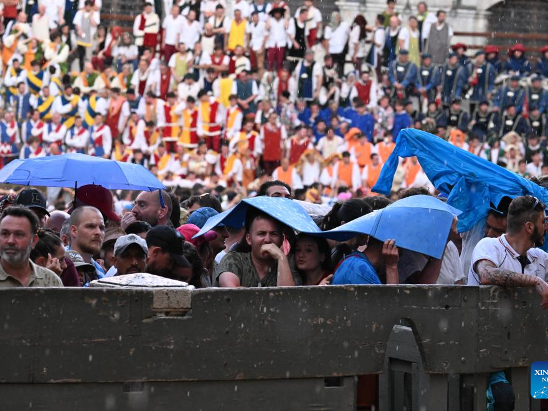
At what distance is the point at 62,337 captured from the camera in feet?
33.5

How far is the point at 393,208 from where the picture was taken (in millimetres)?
12743

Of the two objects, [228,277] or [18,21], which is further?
[18,21]

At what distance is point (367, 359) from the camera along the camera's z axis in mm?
11055

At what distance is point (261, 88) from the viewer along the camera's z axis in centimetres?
4966

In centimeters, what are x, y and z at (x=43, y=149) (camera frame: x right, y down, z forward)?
(-477, -117, 4534)

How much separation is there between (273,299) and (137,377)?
841 millimetres

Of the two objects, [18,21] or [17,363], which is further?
[18,21]

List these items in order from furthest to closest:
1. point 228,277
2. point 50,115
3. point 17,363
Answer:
1. point 50,115
2. point 228,277
3. point 17,363

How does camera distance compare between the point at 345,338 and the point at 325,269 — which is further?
the point at 325,269

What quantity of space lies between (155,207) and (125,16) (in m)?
38.8

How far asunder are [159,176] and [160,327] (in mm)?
35075

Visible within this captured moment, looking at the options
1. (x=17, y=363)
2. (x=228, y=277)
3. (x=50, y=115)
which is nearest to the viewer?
(x=17, y=363)

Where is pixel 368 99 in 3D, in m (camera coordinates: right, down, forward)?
(2.17, -2.41, 50.13)

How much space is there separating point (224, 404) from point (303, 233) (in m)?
2.78

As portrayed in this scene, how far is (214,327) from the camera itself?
10.6 metres

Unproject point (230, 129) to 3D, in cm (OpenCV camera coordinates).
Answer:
(-94, -164, 4744)

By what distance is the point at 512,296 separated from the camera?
11626mm

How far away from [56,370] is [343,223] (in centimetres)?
416

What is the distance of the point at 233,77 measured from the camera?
161 ft

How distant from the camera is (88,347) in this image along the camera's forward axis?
33.7ft

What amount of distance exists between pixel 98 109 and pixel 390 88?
759 centimetres

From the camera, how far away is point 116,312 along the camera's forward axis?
33.9 ft
